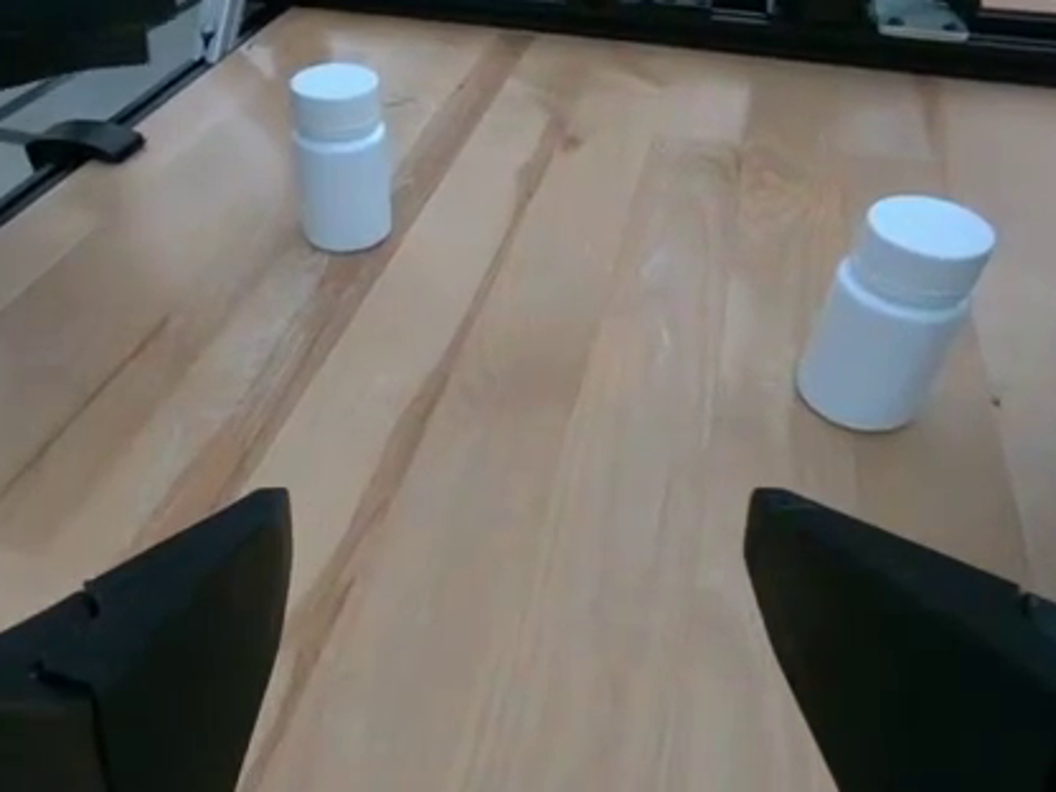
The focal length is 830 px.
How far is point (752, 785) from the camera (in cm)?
19.6
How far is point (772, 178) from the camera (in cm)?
40.8
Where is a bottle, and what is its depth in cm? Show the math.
Position in the image: (897, 310)
Edges: (849, 426), (940, 198)
Size in pixels = √((940 - 849)² + (426 - 198)²) = 245 px
True size ≈ 7.8 cm
Distance from the camera = focal length × true size / size in pixels = 830 × 7.8 / 245 = 26.4 cm
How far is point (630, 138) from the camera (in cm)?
44.3
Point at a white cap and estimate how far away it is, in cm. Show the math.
Position in the image: (333, 87)
Edges: (293, 101), (379, 101)
Size in pixels = 379 - 293 = 86 px
True size ≈ 3.4 cm
Distance from the camera = focal length × true size / size in pixels = 830 × 3.4 / 86 = 32.8 cm
